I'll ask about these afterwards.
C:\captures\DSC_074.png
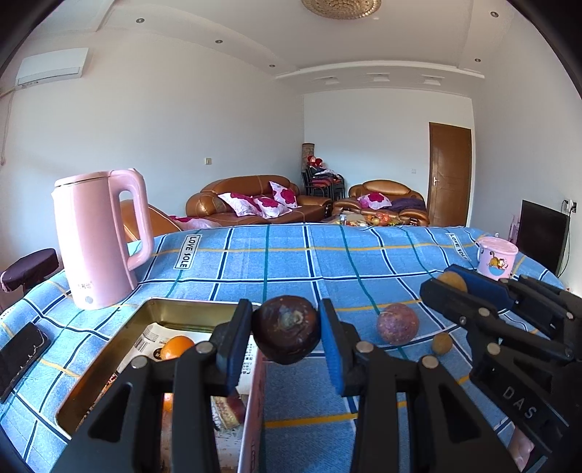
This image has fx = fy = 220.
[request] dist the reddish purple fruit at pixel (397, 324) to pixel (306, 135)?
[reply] Around 483.0 cm
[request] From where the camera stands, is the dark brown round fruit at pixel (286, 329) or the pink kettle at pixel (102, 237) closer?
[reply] The dark brown round fruit
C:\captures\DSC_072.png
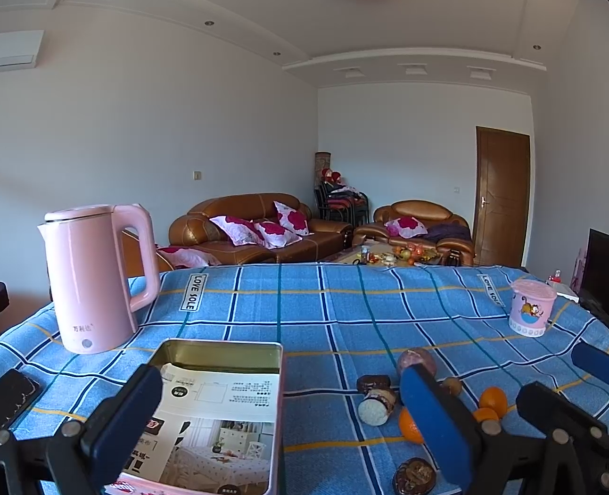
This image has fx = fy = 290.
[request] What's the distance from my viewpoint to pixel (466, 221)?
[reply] Around 375.9 cm
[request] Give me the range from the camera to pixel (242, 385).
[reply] Around 29.8 cm
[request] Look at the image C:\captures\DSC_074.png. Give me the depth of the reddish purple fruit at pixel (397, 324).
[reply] Around 20.3 cm
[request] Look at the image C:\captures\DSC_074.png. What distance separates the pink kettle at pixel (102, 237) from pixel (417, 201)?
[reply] Around 377.3 cm
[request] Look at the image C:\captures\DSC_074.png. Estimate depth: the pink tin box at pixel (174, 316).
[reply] Around 24.3 cm
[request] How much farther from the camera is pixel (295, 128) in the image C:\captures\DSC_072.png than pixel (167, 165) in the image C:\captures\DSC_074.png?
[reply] 201.2 cm
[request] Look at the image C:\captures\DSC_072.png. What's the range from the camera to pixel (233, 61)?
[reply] Around 291.3 cm
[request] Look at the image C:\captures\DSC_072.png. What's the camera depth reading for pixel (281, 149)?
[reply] Around 387.6 cm
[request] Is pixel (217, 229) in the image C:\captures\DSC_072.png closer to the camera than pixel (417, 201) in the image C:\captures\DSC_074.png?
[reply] Yes
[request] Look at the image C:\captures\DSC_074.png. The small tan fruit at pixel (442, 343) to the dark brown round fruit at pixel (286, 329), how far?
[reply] Around 20.1 cm
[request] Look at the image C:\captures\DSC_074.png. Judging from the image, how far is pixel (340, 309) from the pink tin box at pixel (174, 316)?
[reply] Around 21.7 cm
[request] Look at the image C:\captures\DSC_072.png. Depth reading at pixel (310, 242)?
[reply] Around 298.7 cm
